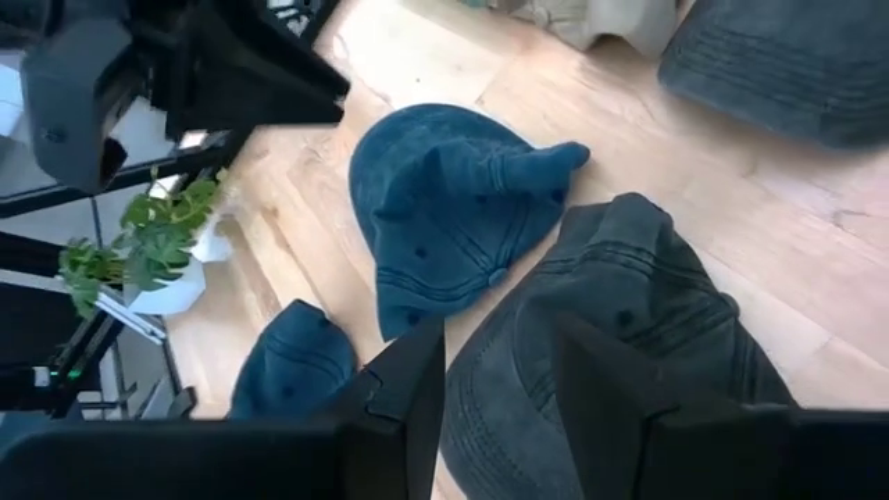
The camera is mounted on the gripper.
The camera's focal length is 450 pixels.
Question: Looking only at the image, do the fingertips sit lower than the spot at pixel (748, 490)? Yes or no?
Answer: no

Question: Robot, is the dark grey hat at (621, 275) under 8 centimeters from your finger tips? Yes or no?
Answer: no

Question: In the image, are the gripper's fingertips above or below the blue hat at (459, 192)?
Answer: below

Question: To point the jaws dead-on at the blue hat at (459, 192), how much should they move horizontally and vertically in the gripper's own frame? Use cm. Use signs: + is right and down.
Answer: [-0.1, 2.1]

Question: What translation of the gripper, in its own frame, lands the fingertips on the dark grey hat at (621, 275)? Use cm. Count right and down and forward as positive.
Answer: [8.3, 4.0, 12.4]

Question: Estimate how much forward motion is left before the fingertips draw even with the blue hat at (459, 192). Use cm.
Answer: 23.7

